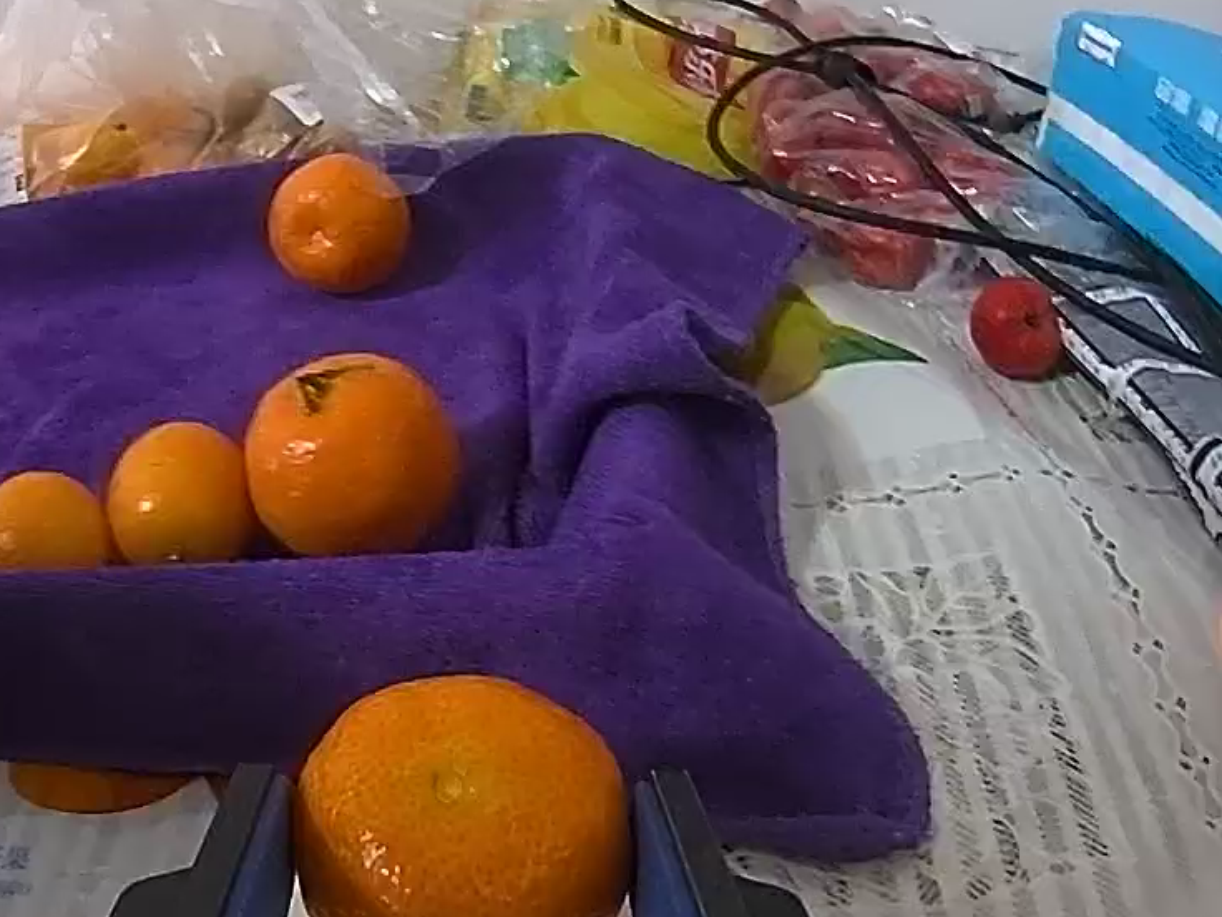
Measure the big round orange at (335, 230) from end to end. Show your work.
Physical size ≈ 4.1 cm
Endpoints: (308, 285), (369, 163)
Apparent size = √((369 - 308)² + (285 - 163)²) = 136 px
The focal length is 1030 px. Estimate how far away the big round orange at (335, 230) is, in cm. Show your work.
Distance from the camera = focal length · physical size / apparent size = 1030 · 4.1 / 136 = 31.1 cm
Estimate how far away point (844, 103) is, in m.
0.310
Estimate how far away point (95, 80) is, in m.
0.364
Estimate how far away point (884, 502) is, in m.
0.215
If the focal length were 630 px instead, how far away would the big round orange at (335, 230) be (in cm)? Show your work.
Distance from the camera = focal length · physical size / apparent size = 630 · 4.1 / 136 = 19.0 cm
